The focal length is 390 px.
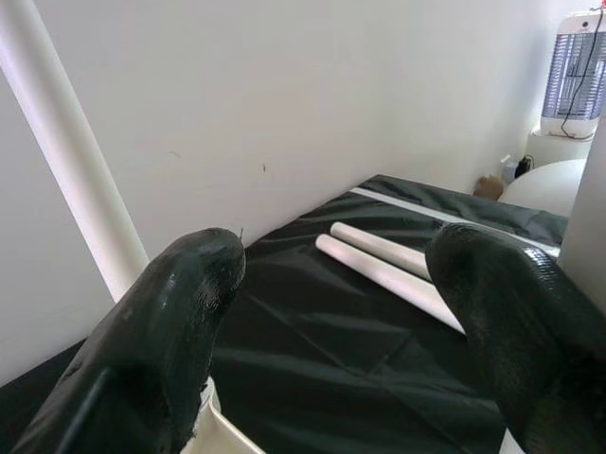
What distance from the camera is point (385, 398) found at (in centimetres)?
45.1

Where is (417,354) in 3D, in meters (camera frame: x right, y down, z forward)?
(0.146, 0.164, 0.498)

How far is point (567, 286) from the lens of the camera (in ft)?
0.214

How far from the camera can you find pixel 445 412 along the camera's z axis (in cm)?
42.5

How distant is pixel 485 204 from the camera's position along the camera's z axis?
33.59 inches

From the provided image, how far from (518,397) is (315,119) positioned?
2.554ft

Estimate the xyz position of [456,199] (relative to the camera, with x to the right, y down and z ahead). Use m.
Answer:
(0.346, -0.065, 0.874)

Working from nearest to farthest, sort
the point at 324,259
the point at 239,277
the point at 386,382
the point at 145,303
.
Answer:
1. the point at 145,303
2. the point at 239,277
3. the point at 386,382
4. the point at 324,259

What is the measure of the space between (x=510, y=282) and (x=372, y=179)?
3.114ft

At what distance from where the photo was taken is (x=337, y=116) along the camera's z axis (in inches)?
33.16

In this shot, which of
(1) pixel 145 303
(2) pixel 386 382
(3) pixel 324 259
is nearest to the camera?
(1) pixel 145 303

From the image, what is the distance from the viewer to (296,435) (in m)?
0.426

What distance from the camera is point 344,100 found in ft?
2.756

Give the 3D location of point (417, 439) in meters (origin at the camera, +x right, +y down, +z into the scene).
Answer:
(0.120, 0.225, 0.407)

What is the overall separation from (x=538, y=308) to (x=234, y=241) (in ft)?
0.213

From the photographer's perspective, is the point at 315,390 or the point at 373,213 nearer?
the point at 315,390

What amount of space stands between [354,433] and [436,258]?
1.287ft

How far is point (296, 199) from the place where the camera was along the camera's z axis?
833 mm

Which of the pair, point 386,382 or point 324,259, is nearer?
point 386,382

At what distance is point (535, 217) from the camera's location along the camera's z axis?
81.0 centimetres

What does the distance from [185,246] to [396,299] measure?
56.1 cm

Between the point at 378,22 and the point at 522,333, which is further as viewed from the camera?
the point at 378,22

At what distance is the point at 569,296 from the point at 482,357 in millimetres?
24
